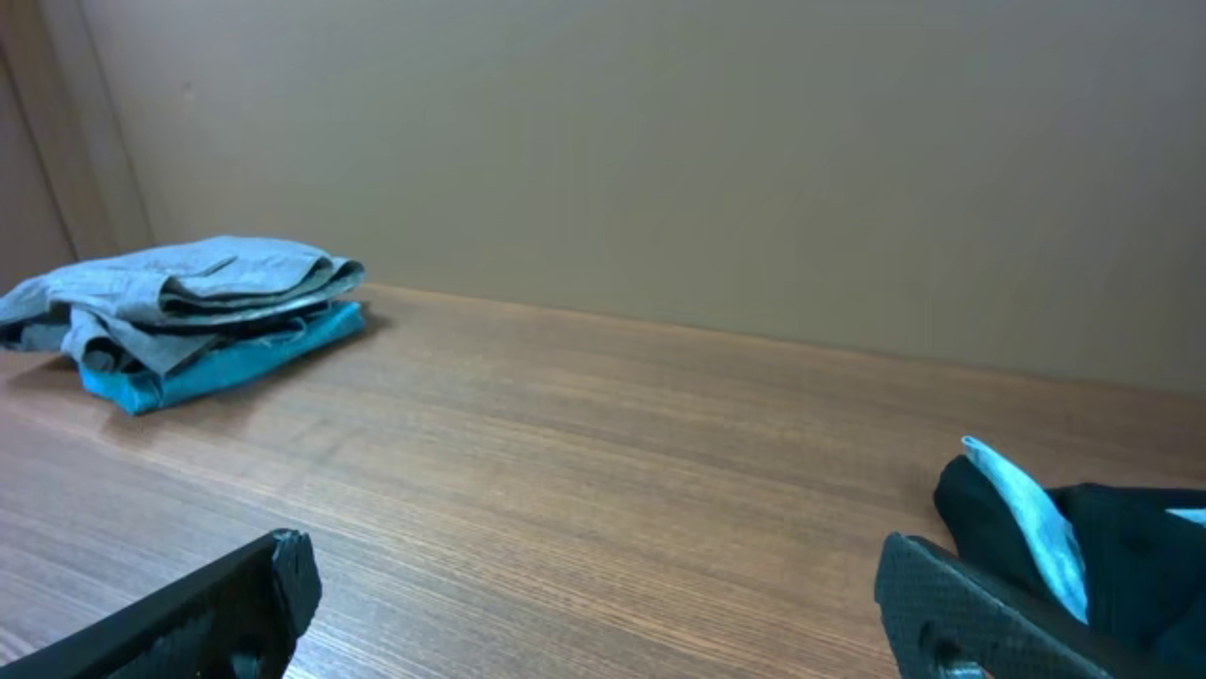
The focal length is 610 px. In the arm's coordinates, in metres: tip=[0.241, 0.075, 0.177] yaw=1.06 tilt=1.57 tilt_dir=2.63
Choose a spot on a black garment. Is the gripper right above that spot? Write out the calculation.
Black garment: pixel (1140, 544)
Spot straight below the gripper: below the image
Offset right in the image: about 0.284 m
Offset up in the image: about 0.177 m
Image right, in the arm's axes = (cos(yaw), sin(yaw)) = (cos(1.06), sin(1.06)) = (0.489, 0.872)
Image up, in the arm's axes = (-sin(yaw), cos(yaw)) = (-0.872, 0.489)
Move = offset right * image right + offset up * image up = 0.284 * (0.489, 0.872) + 0.177 * (-0.872, 0.489) = (-0.015, 0.334) m
Target = tip + move = (0.241, 0.075) + (-0.015, 0.334) = (0.226, 0.409) m
Distance to move = sqrt((-0.015)^2 + 0.334^2) = 0.334 m
Lined up (within 0.02 m)? 0.334 >= 0.02, so no
